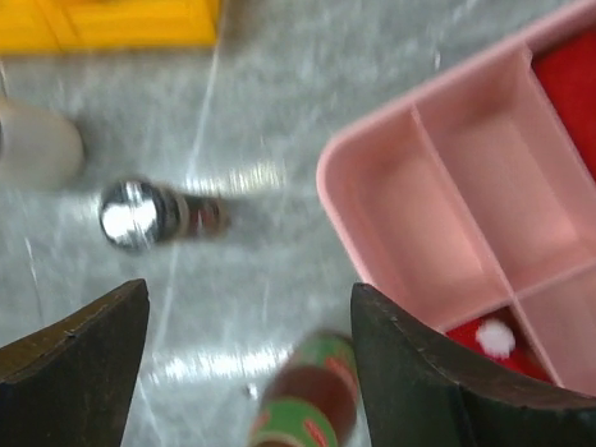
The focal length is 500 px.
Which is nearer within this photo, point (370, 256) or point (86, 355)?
point (86, 355)

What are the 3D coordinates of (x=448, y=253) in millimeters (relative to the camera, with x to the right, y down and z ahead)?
(98, 20, 336)

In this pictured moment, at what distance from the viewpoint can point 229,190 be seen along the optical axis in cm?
36.8

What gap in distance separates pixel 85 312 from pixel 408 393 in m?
0.074

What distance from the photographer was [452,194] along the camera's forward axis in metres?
0.283

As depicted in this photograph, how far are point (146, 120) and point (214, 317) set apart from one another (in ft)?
0.521

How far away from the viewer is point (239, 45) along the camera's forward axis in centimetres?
36.6

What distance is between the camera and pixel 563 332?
0.323 m

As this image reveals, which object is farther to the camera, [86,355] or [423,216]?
[423,216]

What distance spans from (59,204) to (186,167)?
115 millimetres

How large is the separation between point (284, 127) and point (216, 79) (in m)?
0.063

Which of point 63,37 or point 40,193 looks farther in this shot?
point 40,193

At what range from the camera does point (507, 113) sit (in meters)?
0.325

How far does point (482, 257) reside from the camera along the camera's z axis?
0.305 meters

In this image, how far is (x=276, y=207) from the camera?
36.2 centimetres

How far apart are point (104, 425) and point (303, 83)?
0.956 ft

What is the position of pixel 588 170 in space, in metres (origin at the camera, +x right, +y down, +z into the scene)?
(0.149, -0.027, 0.268)

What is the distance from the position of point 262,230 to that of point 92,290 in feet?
0.490

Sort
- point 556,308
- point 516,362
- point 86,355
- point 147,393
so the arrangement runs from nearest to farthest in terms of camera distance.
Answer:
point 86,355 → point 516,362 → point 556,308 → point 147,393

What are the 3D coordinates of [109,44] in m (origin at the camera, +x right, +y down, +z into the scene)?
(-0.136, -0.129, 0.354)

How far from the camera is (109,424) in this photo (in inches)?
4.44

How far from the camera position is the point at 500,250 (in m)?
0.329

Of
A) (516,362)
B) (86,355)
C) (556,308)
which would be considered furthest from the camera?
(556,308)
